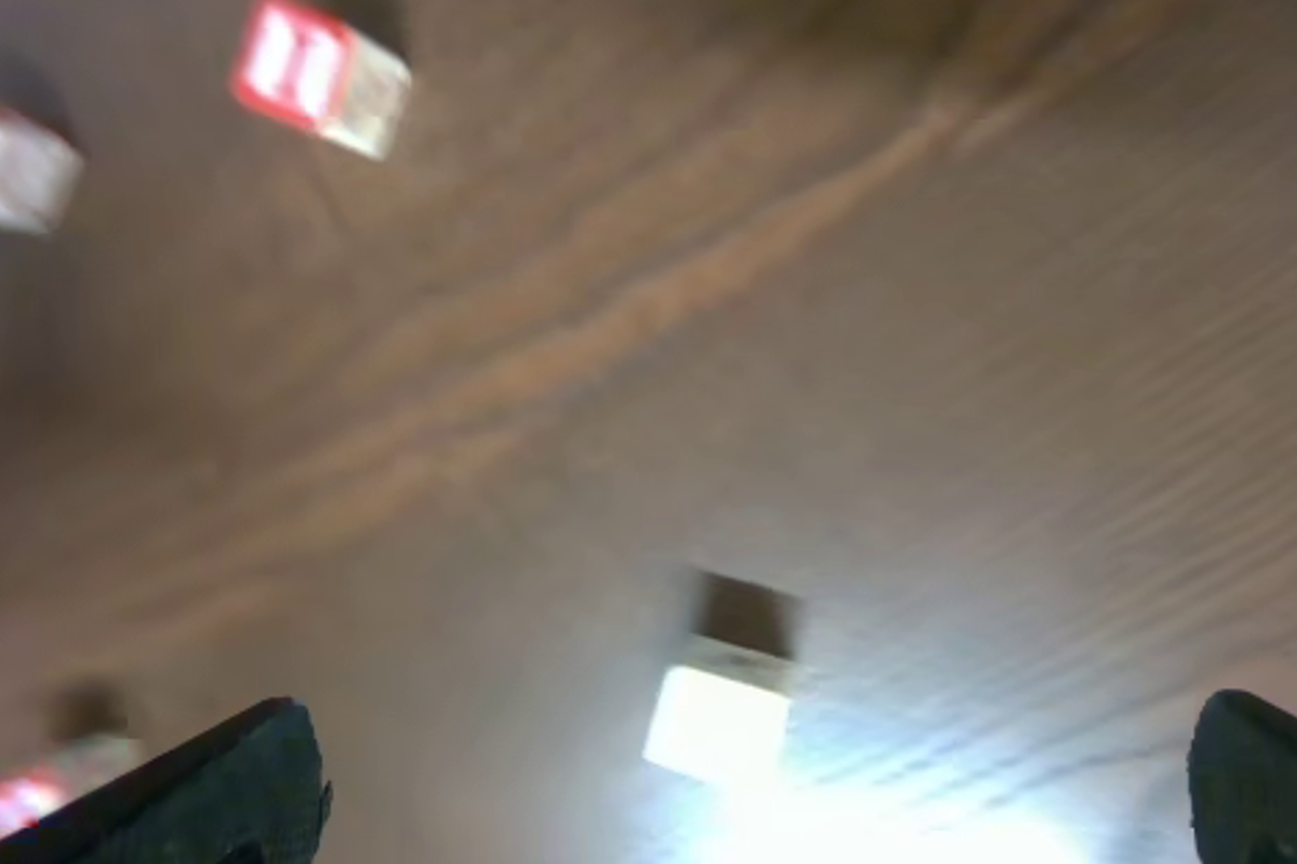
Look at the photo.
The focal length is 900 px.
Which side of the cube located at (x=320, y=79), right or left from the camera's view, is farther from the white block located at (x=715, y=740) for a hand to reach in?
left
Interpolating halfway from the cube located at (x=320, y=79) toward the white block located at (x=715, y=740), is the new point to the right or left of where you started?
right
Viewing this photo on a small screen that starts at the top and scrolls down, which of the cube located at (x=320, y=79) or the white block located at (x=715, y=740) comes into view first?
the cube
